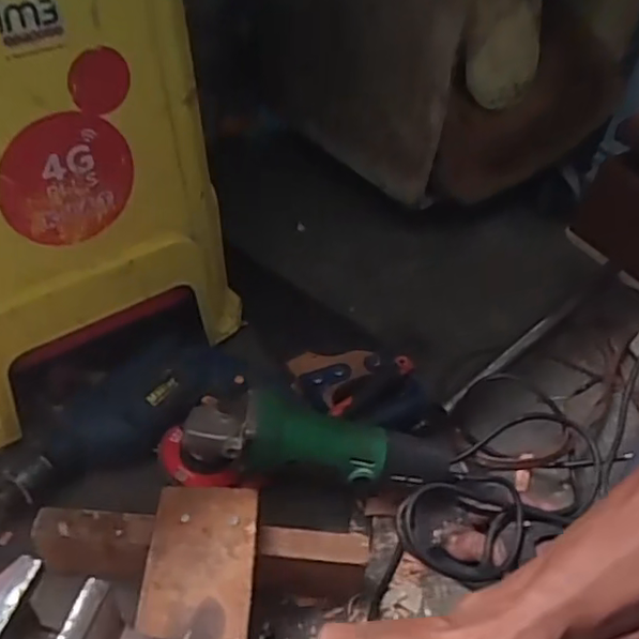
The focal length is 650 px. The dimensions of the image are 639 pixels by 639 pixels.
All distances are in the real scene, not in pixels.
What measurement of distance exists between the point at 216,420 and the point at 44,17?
353 mm

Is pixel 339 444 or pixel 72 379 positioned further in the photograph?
pixel 72 379

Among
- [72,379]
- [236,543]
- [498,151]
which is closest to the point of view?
[236,543]

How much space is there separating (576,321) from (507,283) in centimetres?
10.4

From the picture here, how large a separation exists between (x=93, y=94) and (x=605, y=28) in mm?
836

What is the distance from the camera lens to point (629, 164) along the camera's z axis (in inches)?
36.77

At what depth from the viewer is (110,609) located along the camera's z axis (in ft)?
1.264

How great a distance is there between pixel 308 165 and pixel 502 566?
64.2 centimetres

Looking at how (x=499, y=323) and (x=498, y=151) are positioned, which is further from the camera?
(x=498, y=151)

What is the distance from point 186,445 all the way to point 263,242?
40.0 centimetres

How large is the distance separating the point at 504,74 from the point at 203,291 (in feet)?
1.849

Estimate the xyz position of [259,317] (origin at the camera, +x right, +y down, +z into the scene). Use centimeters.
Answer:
(-7.3, -0.2, 78.9)

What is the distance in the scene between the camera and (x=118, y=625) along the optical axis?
383 millimetres

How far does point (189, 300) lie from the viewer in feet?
2.287

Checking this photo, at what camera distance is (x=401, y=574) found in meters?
0.609

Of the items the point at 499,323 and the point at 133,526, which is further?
the point at 499,323

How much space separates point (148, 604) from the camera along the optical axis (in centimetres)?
45.8

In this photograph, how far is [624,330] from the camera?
87.7 centimetres

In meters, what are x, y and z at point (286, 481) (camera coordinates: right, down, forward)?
(-0.032, 0.156, 0.624)

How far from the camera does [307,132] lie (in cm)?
98.7

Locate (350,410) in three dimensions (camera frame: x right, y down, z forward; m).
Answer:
(0.032, 0.096, 0.684)

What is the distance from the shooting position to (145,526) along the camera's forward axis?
1.728 feet

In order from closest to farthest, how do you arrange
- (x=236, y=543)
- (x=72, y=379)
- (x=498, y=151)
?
(x=236, y=543), (x=72, y=379), (x=498, y=151)
